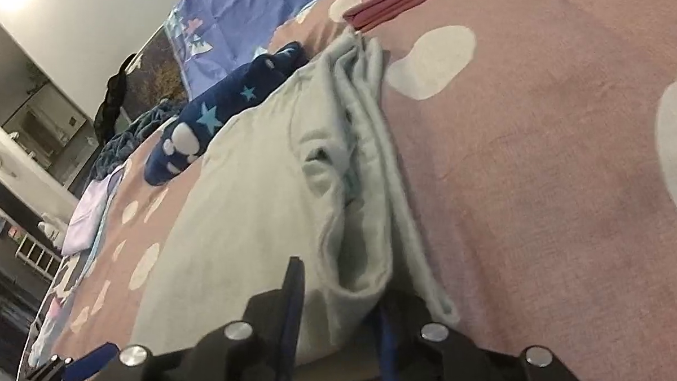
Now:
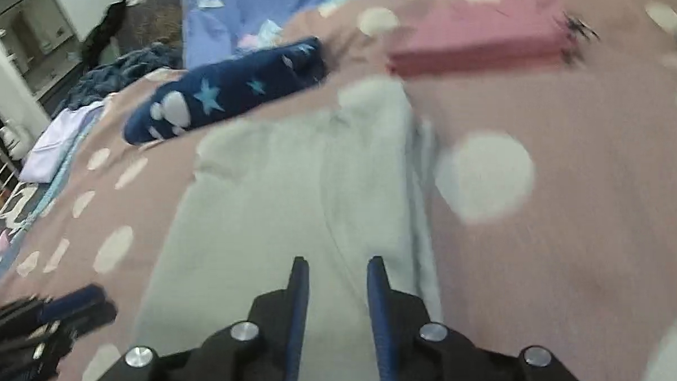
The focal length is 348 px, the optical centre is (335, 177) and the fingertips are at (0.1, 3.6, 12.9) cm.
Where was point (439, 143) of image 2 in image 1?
[390, 56]
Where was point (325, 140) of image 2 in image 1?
[294, 98]
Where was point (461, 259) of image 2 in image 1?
[420, 127]
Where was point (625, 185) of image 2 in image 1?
[565, 9]
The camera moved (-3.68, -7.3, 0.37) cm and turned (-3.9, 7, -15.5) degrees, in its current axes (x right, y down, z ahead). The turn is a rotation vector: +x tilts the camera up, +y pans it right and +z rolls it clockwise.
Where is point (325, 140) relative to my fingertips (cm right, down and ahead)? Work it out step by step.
Match in image 1: (294, 98)
Lens distortion: small
Corrected for the turn = (294, 98) rotated by (3.9, -7, 15.5) degrees = (276, 57)
Disparity in y = 57 - 140 = -83 px
Pixels from centre = 57 - 177 = -120 px
Depth = (focal length * move down - pixels from centre * move ahead) / disparity = (348 * (-7.3) - (-120) * 0.37) / (-83) = (-2540.4 - (-44.4)) / (-83) = -2496 / (-83) = 30.1 cm
Right of the camera = (x - centre x) * depth / focal length = (325 - 335) * 30.1 / 348 = -0.9 cm
Down from the camera = (y - centre y) * depth / focal length = (140 - 177) * 30.1 / 348 = -3.2 cm
From the fingertips = (right, down, depth) - fingertips = (-0.9, -3.2, 30.1) - (0.1, 3.6, 12.9) = (-1.0, -6.8, 17.2) cm
Would closing now pinch that exact spot? no
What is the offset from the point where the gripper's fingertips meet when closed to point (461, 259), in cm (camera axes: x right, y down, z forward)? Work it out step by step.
Match in image 1: (420, 127)
Lens distortion: small
Corrected for the turn = (420, 127) rotated by (3.9, -7, 15.5) degrees = (390, 123)
Disparity in y = 123 - 259 = -136 px
Pixels from centre = 123 - 177 = -54 px
Depth = (focal length * move down - pixels from centre * move ahead) / disparity = (348 * (-7.3) - (-54) * 0.37) / (-136) = (-2540.4 - (-19.98)) / (-136) = -2520.42 / (-136) = 18.5 cm
Right of the camera ~ 7.2 cm
Down from the camera ~ 4.6 cm
From the fingertips = (right, down, depth) - fingertips = (7.2, 4.6, 18.5) - (0.1, 3.6, 12.9) = (7.1, 1.0, 5.6) cm
Would closing now pinch that exact spot? no
